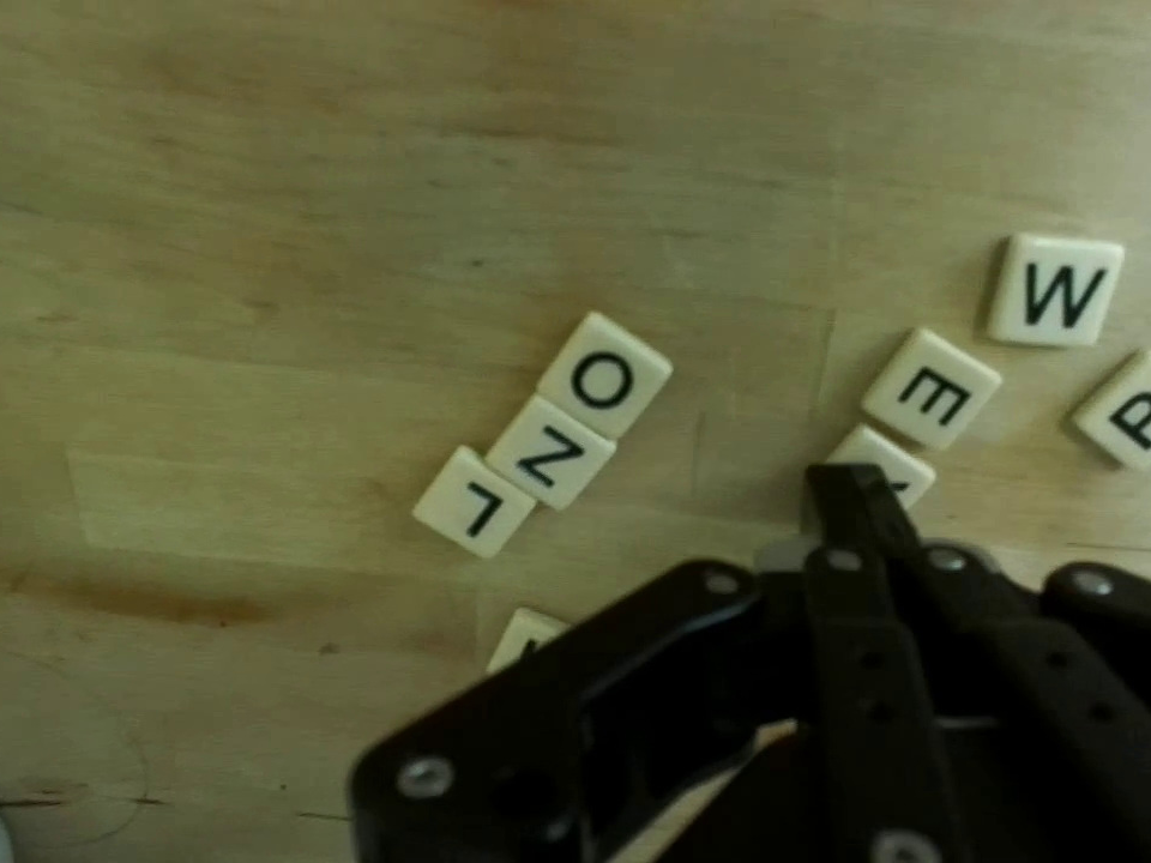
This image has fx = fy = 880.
**From this photo, how wide is the tile at (607, 375) in cm? Answer in JSON.**
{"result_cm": 2}

**Can you tell how far the tile at (607, 375) is from the camera in cm? Answer in JSON.**
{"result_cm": 16}

